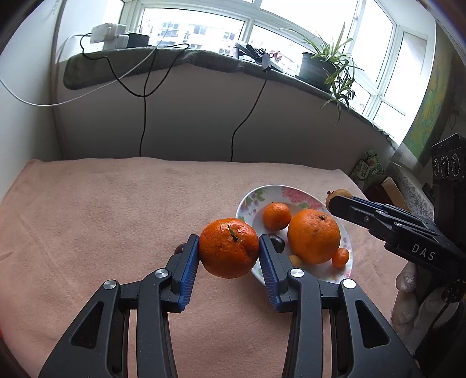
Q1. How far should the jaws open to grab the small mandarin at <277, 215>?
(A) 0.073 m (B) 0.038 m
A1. B

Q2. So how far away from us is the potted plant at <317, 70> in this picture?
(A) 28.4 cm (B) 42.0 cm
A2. B

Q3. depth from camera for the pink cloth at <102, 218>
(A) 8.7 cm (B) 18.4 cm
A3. B

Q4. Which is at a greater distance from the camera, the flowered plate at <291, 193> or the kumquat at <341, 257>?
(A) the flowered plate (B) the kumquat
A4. A

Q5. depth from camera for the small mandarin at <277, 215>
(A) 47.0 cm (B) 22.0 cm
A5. B

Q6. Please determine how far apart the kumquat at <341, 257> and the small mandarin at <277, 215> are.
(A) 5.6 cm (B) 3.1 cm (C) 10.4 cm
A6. C

